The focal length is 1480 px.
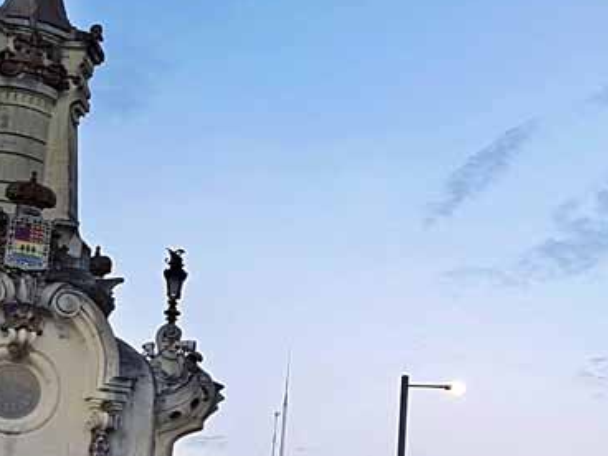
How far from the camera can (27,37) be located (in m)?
31.2

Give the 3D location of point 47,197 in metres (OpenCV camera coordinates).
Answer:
(-4.89, -0.56, 29.61)

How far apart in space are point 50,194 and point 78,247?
1.15 metres

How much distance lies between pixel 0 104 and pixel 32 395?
641cm

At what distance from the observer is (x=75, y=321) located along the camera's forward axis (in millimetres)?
27991

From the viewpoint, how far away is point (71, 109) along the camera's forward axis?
1245 inches

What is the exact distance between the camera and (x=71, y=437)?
90.4ft

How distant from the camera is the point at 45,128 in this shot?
31.1m

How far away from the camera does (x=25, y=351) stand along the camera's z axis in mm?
27711

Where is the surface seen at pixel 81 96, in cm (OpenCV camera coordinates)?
(-454, -270, 3193)

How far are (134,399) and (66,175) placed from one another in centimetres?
534

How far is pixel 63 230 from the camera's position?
2951 centimetres

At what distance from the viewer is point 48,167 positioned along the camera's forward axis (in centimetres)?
3083

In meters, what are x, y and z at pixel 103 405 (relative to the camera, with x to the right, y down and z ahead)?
(-3.63, 3.26, 27.62)

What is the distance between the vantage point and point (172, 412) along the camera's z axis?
28948 millimetres
